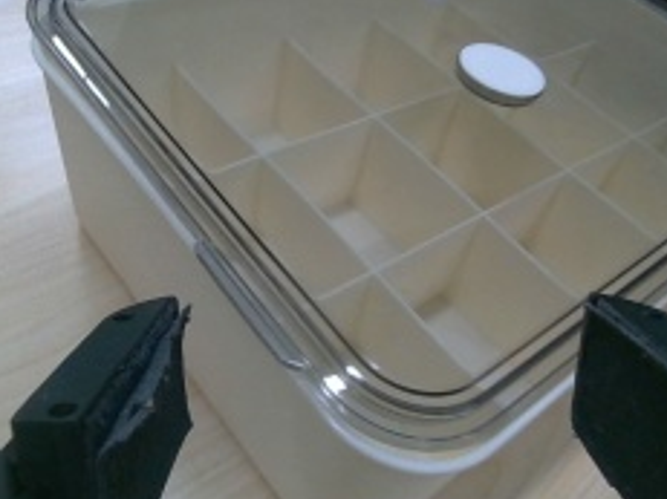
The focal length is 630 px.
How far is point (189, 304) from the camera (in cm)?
18.8
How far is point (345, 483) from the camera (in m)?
0.153
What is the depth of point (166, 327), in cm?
9.2
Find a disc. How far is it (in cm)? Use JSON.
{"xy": [500, 73], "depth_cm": 23.8}
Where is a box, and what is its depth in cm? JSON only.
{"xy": [368, 483], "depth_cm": 14.8}
